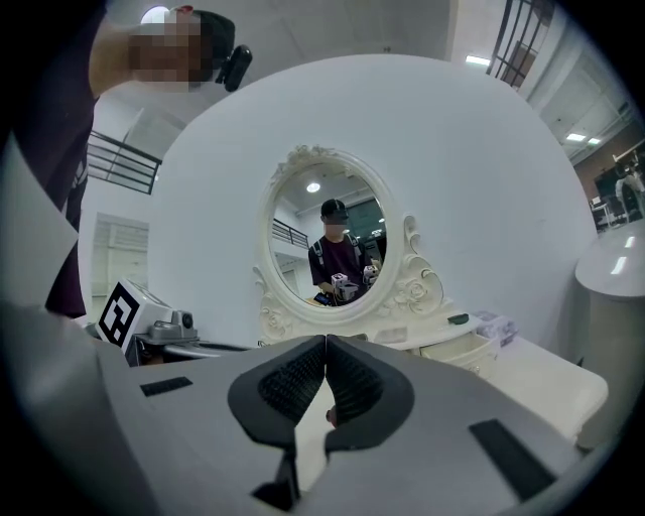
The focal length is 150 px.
1. Depth of the point at (x=239, y=194) from the viewer (inches)? Digits only.
26.3
2. Estimate the camera's range to the point at (x=418, y=299). [inches] Digits only.
16.0
3. How long would a straight line from the point at (x=408, y=262) to the point at (x=418, y=299) be (inches)? Digits only.
4.6
4. Find the distance between the point at (x=404, y=201) and the camera. [inches] Digits only.
18.1
5. how far away is the point at (x=398, y=181) from the camera in this shot
[inches] Digits only.
18.5
6. How much distance separates the camera from the point at (x=450, y=157) (inches)? Digits only.
16.5
7. How far is the point at (x=449, y=190) from the point at (x=450, y=157) (inches)? Digits only.
6.1
